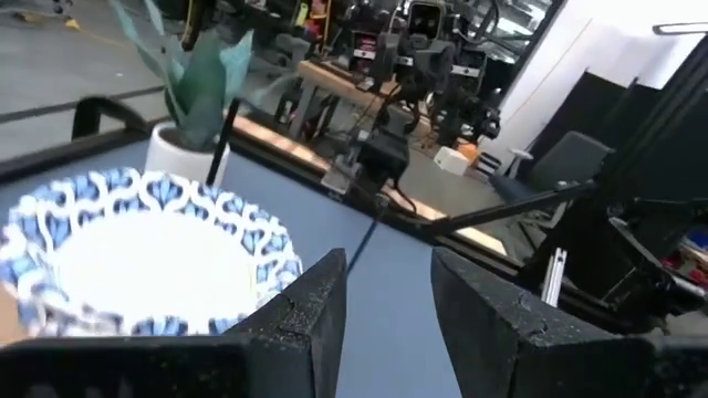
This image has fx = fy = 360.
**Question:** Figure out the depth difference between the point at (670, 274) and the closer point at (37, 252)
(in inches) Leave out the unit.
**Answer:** 18.7

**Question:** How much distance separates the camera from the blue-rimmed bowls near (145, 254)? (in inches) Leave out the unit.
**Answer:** 11.1

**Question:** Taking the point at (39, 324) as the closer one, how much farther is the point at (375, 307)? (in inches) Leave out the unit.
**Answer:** 11.1

